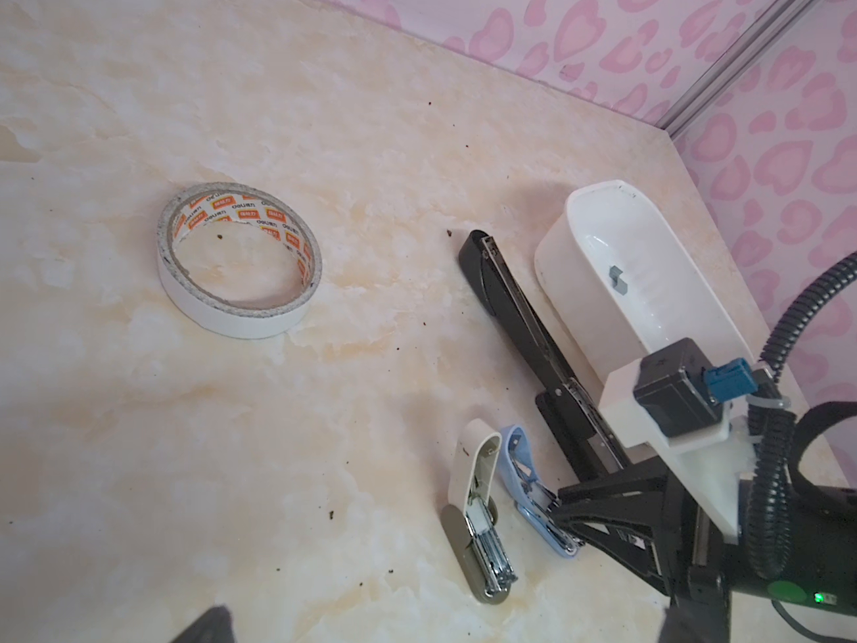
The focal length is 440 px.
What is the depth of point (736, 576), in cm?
22.4
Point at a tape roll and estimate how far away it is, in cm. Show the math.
Pixel: (224, 202)
Endpoints: (210, 330), (261, 191)
Size in the image = √((261 − 210)² + (330 − 191)²) = 148 px
True size ≈ 9.3 cm
Depth = focal length × true size ÷ size in the image = 440 × 9.3 ÷ 148 = 27.6 cm
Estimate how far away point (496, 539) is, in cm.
27.8
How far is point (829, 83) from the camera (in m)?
0.623
